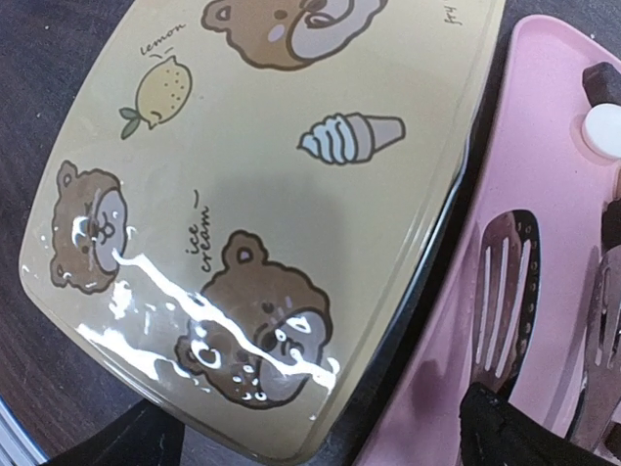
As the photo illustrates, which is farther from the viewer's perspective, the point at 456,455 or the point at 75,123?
the point at 456,455

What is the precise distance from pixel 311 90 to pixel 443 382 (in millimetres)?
115

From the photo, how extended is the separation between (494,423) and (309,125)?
0.297ft

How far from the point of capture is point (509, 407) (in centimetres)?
6.9

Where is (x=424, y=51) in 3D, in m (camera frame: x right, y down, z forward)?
(0.030, -0.047, 0.074)

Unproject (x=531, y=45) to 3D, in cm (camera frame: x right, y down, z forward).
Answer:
(11.6, -9.8, 12.8)

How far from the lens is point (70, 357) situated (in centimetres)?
13.2

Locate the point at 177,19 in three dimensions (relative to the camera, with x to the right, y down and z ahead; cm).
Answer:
(-4.2, -6.8, 8.4)

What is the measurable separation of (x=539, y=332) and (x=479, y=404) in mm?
62

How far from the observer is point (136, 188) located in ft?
0.264

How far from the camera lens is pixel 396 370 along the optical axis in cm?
12.1

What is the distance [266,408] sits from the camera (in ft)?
0.229

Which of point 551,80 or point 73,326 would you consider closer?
point 73,326

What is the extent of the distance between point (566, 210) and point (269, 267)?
135 mm

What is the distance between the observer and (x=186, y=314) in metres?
0.075

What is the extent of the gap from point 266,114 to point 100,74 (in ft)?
0.209

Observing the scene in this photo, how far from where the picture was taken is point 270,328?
7.2 centimetres

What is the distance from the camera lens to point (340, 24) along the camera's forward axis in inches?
3.07

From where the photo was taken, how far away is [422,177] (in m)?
0.071

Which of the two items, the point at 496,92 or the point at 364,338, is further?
the point at 496,92

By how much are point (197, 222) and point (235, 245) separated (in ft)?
0.038
